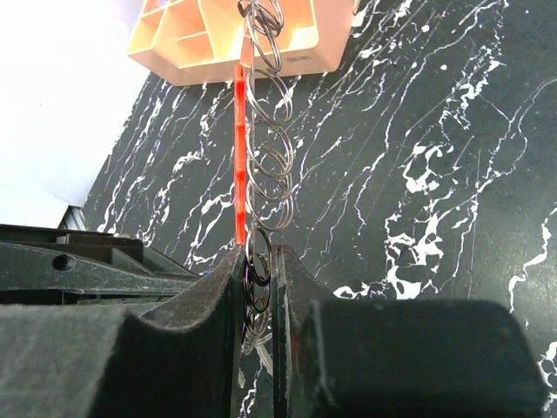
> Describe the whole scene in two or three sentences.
A black gripper reaches over a dark, marble-patterned surface with white veins. Thin loops of coiled wire and a bright red strip run up from between its fingers. A peach-orange tray with compartments sits at the top, and a plain white area fills the upper left.
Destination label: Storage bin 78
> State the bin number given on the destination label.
The label gives bin number 78.
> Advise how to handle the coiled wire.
Gently, without stretching or tangling it
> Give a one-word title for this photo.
Coils
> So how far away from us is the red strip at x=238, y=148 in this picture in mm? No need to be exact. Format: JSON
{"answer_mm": 188}
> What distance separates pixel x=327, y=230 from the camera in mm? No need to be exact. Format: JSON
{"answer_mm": 310}
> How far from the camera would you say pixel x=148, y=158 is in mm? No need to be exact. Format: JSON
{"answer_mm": 560}
